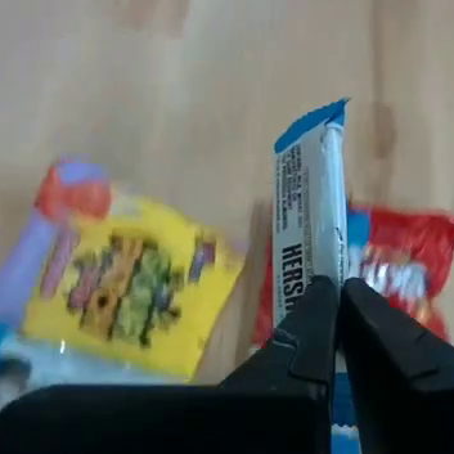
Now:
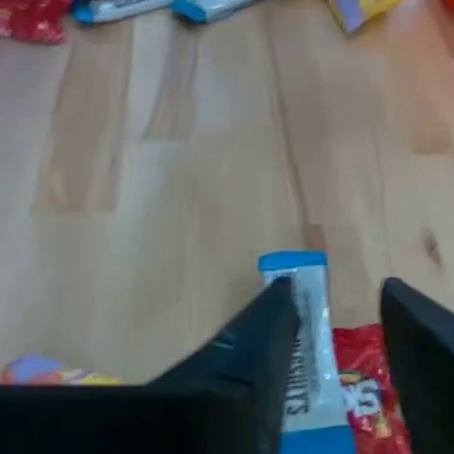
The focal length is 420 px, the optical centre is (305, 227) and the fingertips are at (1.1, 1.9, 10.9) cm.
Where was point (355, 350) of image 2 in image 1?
[409, 234]
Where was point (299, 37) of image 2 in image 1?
out of view
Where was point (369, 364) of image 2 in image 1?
[422, 249]
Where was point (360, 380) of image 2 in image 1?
[410, 261]
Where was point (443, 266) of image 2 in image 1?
out of view
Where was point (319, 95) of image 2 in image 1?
out of view
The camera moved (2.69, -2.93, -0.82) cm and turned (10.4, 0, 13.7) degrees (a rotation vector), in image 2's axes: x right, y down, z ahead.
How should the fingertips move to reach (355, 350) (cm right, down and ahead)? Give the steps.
Same point in image 1: (409, 234)
Lens distortion: small
Without the rotation = (409, 234) rotated by (-10.4, 0, -13.7) degrees = (418, 285)
Disparity in y = 285 - 350 = -65 px
Pixels from centre = 285 - 227 = 58 px
Depth = (focal length * move down - pixels from centre * move ahead) / disparity = (420 * (-2.93) - 58 * (-0.82)) / (-65) = (-1230.6 - (-47.56)) / (-65) = -1183.04 / (-65) = 18.2 cm
Right of the camera = (x - centre x) * depth / focal length = (355 - 305) * 18.2 / 420 = 2.2 cm
Down from the camera = (y - centre y) * depth / focal length = (350 - 227) * 18.2 / 420 = 5.3 cm
Offset = (right, down, depth) - fingertips = (2.2, 5.3, 18.2) - (1.1, 1.9, 10.9) = (1.1, 3.4, 7.3) cm
Between the fingers? no
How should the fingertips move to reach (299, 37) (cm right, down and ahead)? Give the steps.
Same point in image 1: out of view, so can't triangulate
Depth by eye ~ 31.9 cm
Right of the camera = (x - centre x) * depth / focal length = (299 - 305) * 31.9 / 420 = -0.5 cm
Down from the camera = (y - centre y) * depth / focal length = (37 - 227) * 31.9 / 420 = -14.4 cm
Offset = (right, down, depth) - fingertips = (-0.5, -14.4, 31.9) - (1.1, 1.9, 10.9) = (-1.6, -16.3, 21.0) cm
Between the fingers? no
